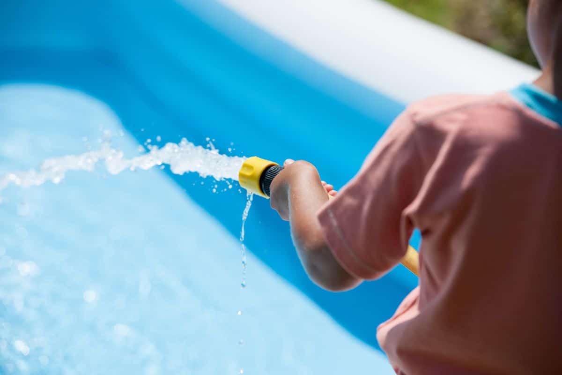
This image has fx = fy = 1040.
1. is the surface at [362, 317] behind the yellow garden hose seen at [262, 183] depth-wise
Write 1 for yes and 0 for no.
1
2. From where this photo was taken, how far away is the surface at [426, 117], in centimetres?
Approx. 78.1 centimetres.
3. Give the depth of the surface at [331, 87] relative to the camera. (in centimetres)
Approx. 162.2 centimetres.
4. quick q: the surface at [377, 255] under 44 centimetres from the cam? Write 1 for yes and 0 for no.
0
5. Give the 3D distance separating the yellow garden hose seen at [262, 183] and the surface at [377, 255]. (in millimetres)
Approx. 311 millimetres.
